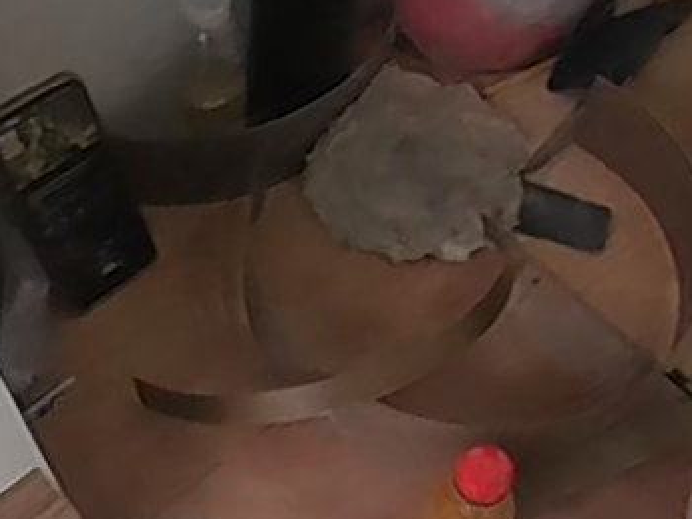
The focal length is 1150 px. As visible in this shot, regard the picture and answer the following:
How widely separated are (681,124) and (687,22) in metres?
0.097

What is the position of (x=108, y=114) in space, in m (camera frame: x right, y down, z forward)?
(-0.186, -0.114, 0.900)

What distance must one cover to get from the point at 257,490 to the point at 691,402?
1.048ft

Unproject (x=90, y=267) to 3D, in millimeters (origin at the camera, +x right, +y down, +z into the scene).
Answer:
(-184, 6, 828)

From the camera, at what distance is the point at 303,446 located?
0.775 meters

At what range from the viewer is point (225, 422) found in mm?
779

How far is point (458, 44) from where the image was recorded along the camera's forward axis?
0.968 m

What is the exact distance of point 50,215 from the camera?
0.801 m

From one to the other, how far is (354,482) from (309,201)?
24.6 cm

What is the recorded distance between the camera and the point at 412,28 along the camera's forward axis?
0.979 metres

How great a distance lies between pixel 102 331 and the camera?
820 mm

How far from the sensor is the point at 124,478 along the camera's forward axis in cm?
78.7

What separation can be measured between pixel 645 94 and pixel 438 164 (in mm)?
220

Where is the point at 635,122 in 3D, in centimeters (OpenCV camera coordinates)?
(22.9, -10.9, 91.3)

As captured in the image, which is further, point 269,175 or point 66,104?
point 269,175

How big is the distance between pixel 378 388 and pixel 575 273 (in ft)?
0.603

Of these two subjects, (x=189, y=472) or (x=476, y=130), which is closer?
(x=189, y=472)

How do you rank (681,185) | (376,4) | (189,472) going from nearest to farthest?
(189,472)
(681,185)
(376,4)

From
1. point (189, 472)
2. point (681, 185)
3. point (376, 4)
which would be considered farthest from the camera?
point (376, 4)

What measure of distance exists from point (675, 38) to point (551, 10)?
14.5 centimetres

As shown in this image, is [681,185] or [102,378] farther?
[681,185]

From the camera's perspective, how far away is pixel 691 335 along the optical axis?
2.901 feet

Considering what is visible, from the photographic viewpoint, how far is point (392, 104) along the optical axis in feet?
3.116
